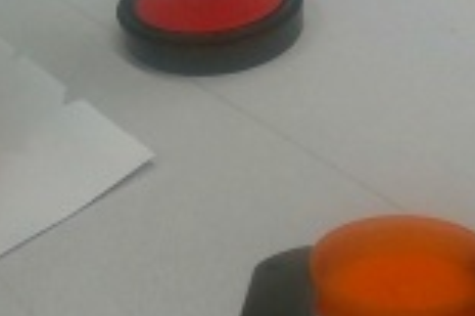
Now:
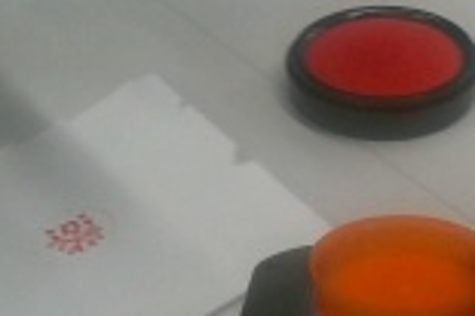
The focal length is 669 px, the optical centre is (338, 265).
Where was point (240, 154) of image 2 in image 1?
[70, 95]
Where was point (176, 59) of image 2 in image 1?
[15, 15]
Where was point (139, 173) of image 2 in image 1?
out of view
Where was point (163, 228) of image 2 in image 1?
out of view
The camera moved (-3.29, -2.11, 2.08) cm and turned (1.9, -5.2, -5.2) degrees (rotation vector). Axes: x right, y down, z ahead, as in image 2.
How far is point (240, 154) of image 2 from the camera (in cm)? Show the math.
In image 1: (70, 95)
Lens distortion: small
Without the rotation = (70, 95) rotated by (-1.9, 5.2, 5.2) degrees = (155, 103)
Shift in x = 155 - 240 = -85 px
Pixels from centre = 155 - 338 = -183 px
Depth = (focal length × move right - pixels from centre × move ahead) / shift = (669 × (-3.29) - (-183) × 2.08) / (-85) = (-2201.01 - (-380.64)) / (-85) = -1820.37 / (-85) = 21.4 cm
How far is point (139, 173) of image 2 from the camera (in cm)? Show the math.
In image 1: out of view, so can't triangulate
Depth by eye ≈ 20.9 cm
